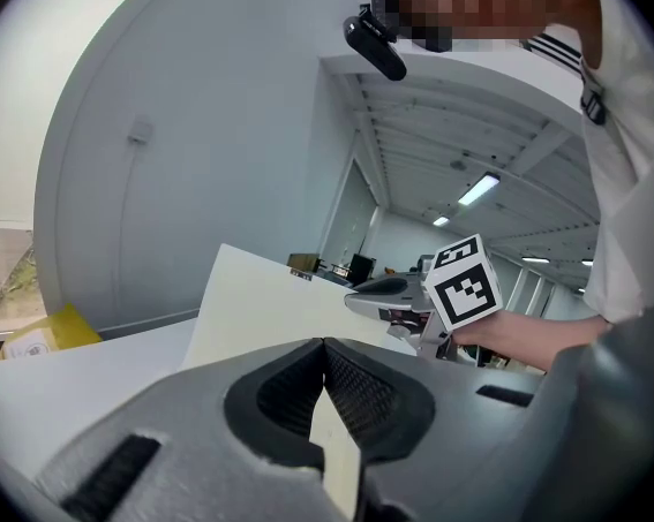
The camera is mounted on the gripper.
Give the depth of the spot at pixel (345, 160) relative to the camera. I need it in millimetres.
1992 mm
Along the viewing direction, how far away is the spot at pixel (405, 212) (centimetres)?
454.3 cm
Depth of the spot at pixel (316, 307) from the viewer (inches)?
9.8 in
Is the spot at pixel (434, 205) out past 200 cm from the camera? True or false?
true
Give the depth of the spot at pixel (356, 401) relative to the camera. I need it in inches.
2.9 in
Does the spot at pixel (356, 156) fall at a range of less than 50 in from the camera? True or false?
false
